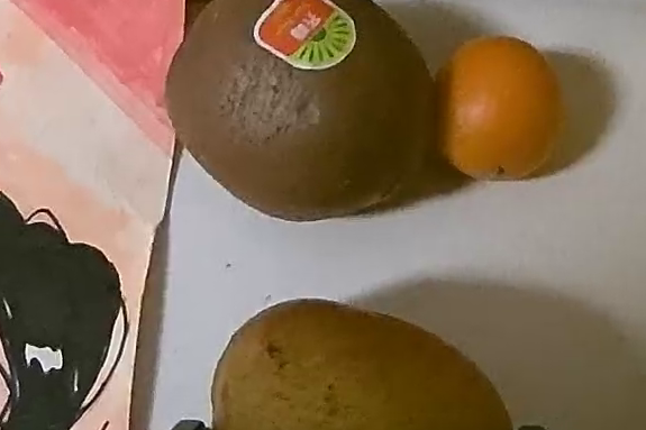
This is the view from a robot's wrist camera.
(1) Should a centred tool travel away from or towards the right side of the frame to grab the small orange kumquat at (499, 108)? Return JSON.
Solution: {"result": "towards"}
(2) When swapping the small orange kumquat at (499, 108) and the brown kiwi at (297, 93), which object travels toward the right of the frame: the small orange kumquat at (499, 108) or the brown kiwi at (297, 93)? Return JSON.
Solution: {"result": "the brown kiwi"}
